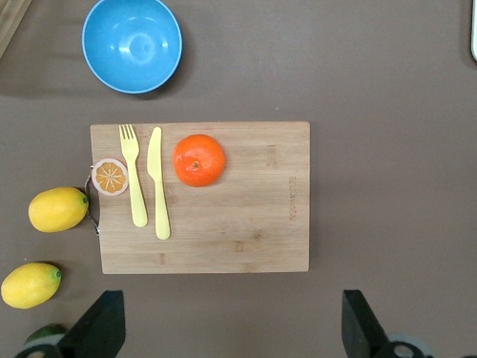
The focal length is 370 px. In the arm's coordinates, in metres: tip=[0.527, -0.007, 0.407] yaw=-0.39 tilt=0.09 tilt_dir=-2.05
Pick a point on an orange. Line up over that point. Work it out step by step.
Orange: at (198, 157)
Where the gripper would land: (253, 152)
Gap right in the picture ≈ -0.073 m
Gap up in the picture ≈ 0.002 m
Picture right, in the arm's axes = (cos(yaw), sin(yaw)) = (cos(-0.39), sin(-0.39)) = (0.925, -0.380)
Picture up, in the arm's axes = (-sin(yaw), cos(yaw)) = (0.380, 0.925)
Move = gap right × picture right + gap up × picture up = -0.073 × (0.925, -0.380) + 0.002 × (0.380, 0.925) = (-0.067, 0.030) m
Target = tip + move = (0.527, -0.007) + (-0.067, 0.030) = (0.460, 0.023) m
Distance to move = √((-0.067)² + 0.030²) = 0.073 m
Lined up to begin with (within 0.02 m)? 0.073 ≥ 0.02, so no
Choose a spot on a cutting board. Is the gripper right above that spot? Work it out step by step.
Cutting board: at (245, 223)
Where the gripper would land: (253, 152)
Gap right in the picture ≈ -0.014 m
Gap up in the picture ≈ -0.112 m
Picture right, in the arm's axes = (cos(yaw), sin(yaw)) = (cos(-0.39), sin(-0.39)) = (0.925, -0.380)
Picture up, in the arm's axes = (-sin(yaw), cos(yaw)) = (0.380, 0.925)
Move = gap right × picture right + gap up × picture up = -0.014 × (0.925, -0.380) + (-0.112) × (0.380, 0.925) = (-0.056, -0.098) m
Target = tip + move = (0.527, -0.007) + (-0.056, -0.098) = (0.471, -0.105) m
Distance to move = √((-0.056)² + (-0.098)²) = 0.113 m
Lined up (within 0.02 m)? 0.113 ≥ 0.02, so no
